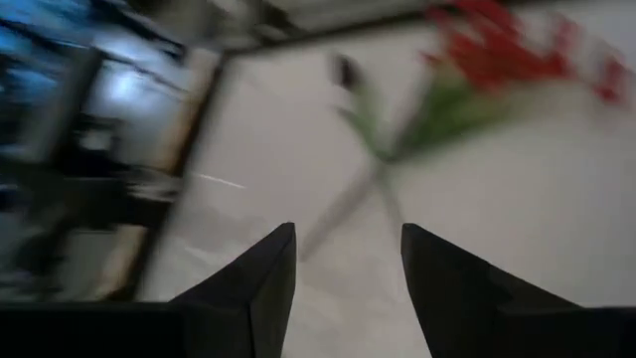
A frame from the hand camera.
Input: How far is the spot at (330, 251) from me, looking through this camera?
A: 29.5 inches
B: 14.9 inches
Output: B: 14.9 inches
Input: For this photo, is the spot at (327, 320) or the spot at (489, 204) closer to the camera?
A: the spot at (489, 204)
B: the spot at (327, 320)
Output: A: the spot at (489, 204)
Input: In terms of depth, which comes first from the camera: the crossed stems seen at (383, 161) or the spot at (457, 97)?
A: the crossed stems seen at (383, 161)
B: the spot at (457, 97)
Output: B: the spot at (457, 97)
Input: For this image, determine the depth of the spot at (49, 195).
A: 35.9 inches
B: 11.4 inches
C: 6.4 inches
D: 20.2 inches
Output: D: 20.2 inches
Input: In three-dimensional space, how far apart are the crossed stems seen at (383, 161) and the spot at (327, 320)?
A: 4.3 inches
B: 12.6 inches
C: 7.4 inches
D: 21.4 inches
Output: C: 7.4 inches
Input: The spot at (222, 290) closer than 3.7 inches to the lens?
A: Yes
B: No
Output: A: Yes
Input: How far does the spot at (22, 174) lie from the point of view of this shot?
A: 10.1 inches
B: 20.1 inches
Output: B: 20.1 inches
